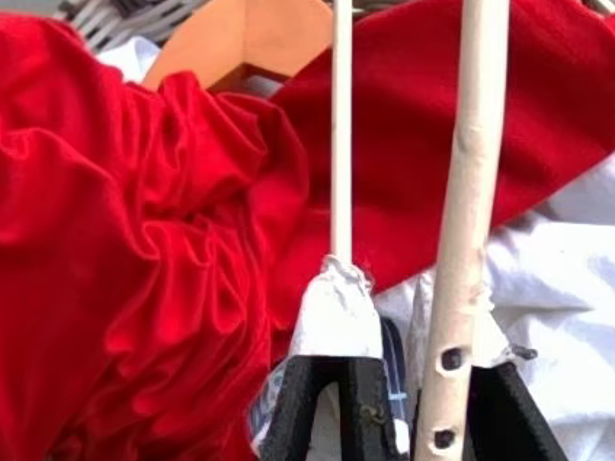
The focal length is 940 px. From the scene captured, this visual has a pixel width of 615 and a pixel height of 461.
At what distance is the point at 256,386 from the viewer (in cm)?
35.9

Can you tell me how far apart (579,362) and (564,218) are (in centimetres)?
5.8

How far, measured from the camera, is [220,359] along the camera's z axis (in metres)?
0.350

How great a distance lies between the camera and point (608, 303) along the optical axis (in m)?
0.329

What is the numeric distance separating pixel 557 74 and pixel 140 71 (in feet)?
0.768

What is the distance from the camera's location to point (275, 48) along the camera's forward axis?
431 millimetres

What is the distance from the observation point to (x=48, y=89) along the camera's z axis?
0.373 meters

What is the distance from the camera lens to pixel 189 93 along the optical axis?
0.406m

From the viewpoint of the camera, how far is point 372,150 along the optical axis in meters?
0.372

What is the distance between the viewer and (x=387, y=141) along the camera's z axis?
36.6 cm

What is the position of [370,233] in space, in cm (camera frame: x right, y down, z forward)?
(2.5, 0.2, 37.4)

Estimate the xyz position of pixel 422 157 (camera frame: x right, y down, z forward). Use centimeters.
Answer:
(4.4, -2.6, 36.0)

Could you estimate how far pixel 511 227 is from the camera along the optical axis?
35.7cm

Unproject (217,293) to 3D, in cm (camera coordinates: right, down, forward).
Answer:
(-3.3, 2.4, 35.4)
